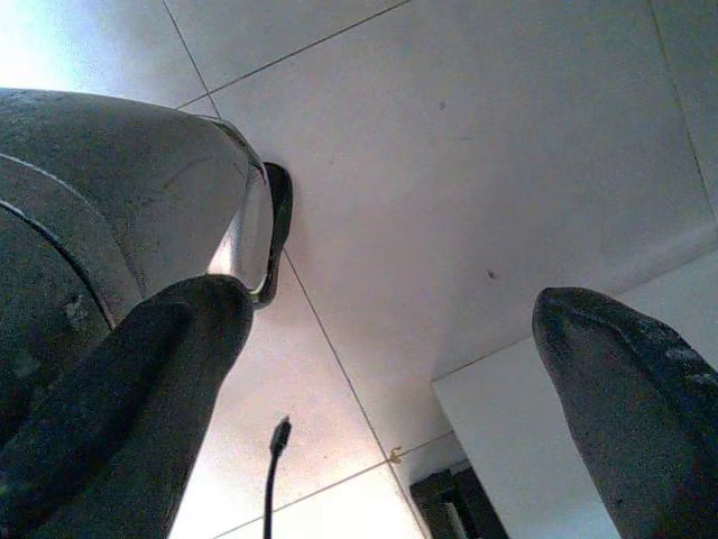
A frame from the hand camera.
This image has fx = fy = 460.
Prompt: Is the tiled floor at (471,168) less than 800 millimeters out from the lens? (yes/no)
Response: Yes.

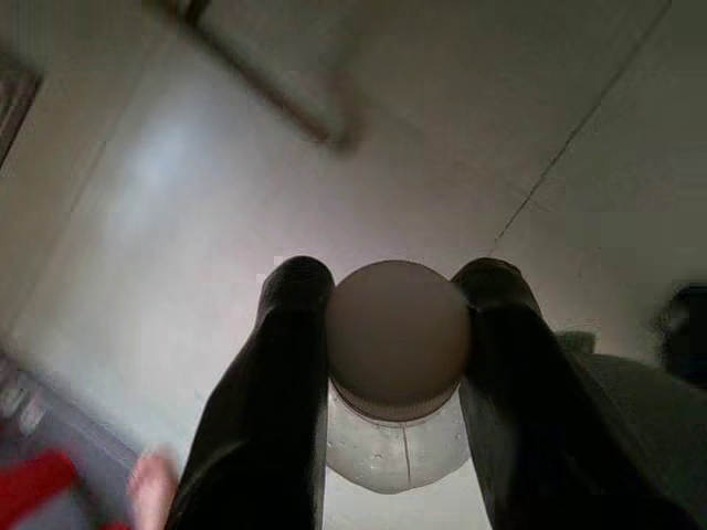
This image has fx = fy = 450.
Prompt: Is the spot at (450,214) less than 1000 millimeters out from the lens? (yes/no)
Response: Yes.

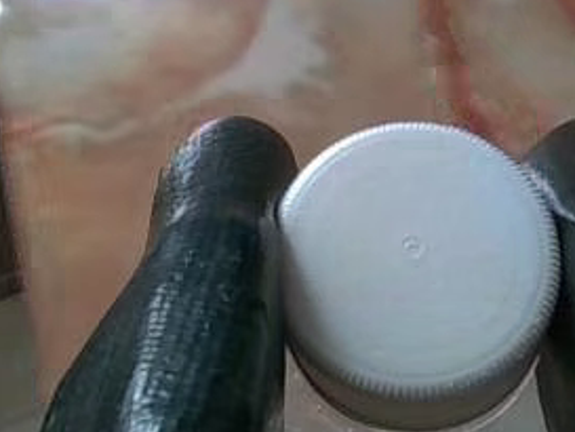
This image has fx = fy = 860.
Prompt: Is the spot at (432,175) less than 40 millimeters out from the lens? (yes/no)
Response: No.

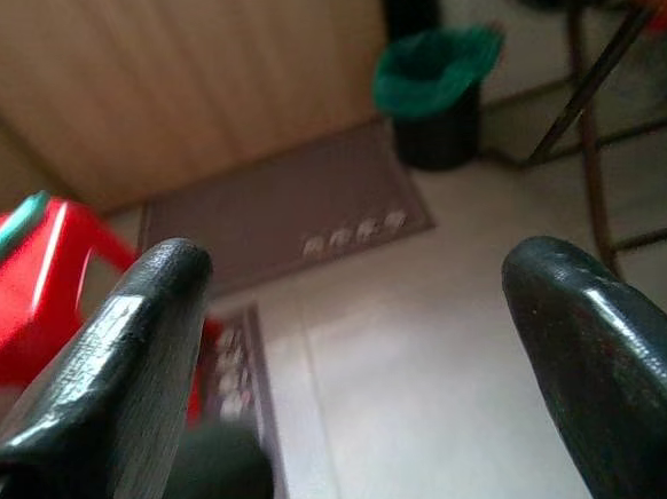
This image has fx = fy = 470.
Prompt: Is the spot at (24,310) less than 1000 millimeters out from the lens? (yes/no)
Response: Yes.

